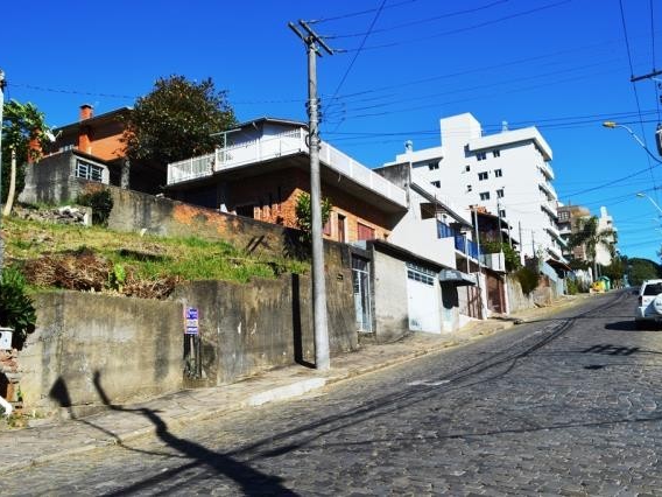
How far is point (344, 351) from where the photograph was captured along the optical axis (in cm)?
2076

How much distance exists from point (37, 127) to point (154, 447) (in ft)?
53.9

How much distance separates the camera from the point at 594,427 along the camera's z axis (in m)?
8.19

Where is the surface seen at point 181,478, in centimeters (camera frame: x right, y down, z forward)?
(-162, 249, 690)

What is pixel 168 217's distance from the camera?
23.6 m

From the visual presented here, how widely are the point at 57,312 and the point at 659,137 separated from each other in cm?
2371

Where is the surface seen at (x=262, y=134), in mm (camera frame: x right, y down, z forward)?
(-3639, -6074, 33980)

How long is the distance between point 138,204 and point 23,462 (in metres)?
15.9

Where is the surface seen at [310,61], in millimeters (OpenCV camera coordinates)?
(-590, -5428, 18412)

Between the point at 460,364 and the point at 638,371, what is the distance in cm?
435

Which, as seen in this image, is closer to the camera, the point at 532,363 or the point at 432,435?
the point at 432,435

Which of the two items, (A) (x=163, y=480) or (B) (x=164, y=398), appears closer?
(A) (x=163, y=480)

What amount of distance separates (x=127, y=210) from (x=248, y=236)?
443 cm

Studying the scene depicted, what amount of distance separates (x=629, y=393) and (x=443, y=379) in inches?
156

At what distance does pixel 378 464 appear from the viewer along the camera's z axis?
6907 mm

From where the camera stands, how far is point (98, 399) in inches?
461

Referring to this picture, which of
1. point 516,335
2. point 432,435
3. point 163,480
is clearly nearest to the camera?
point 163,480

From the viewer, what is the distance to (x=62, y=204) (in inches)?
907

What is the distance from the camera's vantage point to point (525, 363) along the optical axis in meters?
15.1

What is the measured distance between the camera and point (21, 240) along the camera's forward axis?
16.7 metres

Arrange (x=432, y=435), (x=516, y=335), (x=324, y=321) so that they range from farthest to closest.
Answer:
(x=516, y=335), (x=324, y=321), (x=432, y=435)

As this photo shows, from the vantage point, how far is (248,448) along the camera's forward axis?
327 inches

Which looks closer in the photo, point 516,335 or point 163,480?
point 163,480
